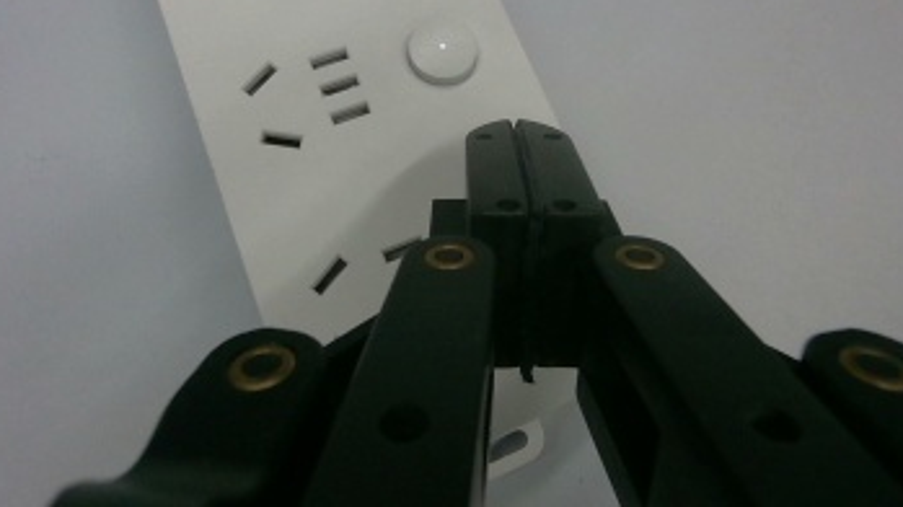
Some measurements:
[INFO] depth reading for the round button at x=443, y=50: 12 centimeters.
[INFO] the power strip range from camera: 12 centimeters.
